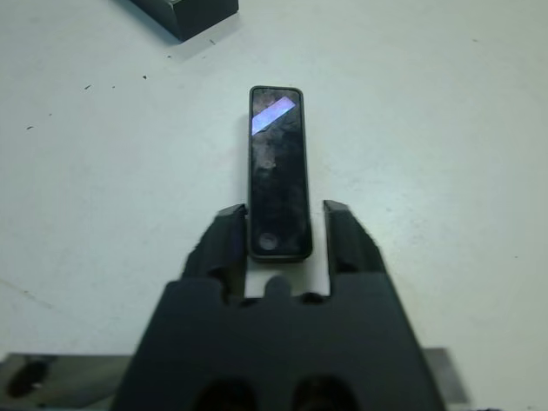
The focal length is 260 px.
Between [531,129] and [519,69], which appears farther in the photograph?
[519,69]

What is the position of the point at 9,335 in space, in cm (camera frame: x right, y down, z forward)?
(-10.7, 5.3, 10.1)

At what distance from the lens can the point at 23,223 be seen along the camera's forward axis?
0.388ft

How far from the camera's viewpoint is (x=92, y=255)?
11.5 cm

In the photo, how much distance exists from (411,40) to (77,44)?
8.46 inches

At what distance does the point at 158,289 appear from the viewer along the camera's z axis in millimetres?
110

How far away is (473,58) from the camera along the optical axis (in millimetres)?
178

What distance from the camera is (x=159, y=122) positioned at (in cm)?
14.3

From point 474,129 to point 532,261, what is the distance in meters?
0.082

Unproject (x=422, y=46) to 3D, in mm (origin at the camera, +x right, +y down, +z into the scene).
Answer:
(103, -110, 179)

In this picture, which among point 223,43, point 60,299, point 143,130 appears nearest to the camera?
point 60,299

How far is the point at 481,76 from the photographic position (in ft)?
0.563

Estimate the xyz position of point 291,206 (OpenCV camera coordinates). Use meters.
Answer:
(0.007, 0.000, 0.107)

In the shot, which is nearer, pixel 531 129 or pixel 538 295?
pixel 538 295

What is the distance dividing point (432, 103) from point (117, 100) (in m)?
0.184

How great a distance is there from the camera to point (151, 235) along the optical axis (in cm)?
11.9

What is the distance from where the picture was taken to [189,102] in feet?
0.489

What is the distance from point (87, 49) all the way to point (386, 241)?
20.3 cm

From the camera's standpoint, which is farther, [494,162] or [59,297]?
[494,162]

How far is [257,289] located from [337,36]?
0.561ft

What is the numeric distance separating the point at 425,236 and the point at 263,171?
0.286ft

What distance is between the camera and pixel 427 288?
11.6 centimetres

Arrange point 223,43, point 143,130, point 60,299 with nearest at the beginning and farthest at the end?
point 60,299
point 143,130
point 223,43
